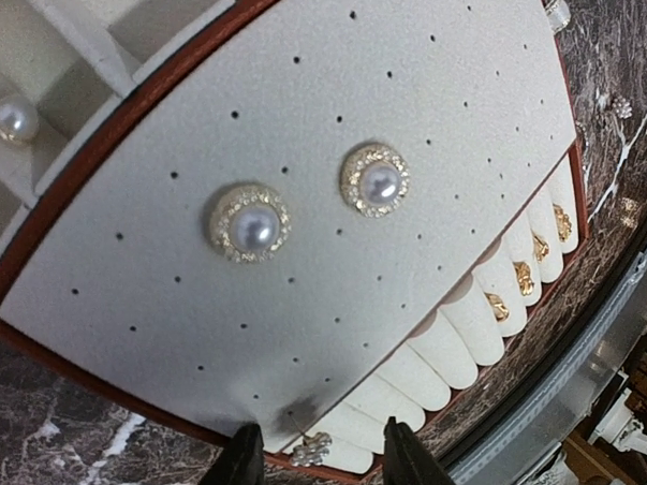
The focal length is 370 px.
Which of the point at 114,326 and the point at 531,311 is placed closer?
the point at 114,326

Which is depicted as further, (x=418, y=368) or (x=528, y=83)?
(x=418, y=368)

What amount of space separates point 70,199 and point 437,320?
99mm

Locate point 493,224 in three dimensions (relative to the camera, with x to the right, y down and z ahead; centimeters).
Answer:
(5.0, -0.5, 10.2)

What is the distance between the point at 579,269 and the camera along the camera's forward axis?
212 millimetres

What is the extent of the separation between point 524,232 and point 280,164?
0.303ft

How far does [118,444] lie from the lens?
10.1 cm

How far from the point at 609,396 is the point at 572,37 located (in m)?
0.789

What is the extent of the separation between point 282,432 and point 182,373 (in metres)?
0.041

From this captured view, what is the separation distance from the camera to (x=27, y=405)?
0.080m

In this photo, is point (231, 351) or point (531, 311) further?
point (531, 311)

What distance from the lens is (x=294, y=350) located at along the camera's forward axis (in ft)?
0.283

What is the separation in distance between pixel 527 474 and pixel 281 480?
58.4 centimetres

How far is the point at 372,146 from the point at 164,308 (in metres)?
0.052

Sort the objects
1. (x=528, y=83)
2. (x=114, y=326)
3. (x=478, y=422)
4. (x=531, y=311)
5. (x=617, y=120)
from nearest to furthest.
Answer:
(x=114, y=326), (x=528, y=83), (x=531, y=311), (x=617, y=120), (x=478, y=422)

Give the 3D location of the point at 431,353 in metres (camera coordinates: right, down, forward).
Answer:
(0.036, 0.037, 0.116)

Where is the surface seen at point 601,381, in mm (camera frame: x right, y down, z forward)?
(483, 238, 481)

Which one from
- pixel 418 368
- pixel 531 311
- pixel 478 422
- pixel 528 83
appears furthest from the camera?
pixel 478 422

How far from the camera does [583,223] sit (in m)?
0.137

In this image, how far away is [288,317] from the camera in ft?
0.266

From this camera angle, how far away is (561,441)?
0.544m

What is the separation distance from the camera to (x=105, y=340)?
63 millimetres

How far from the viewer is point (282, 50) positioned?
5.7 cm
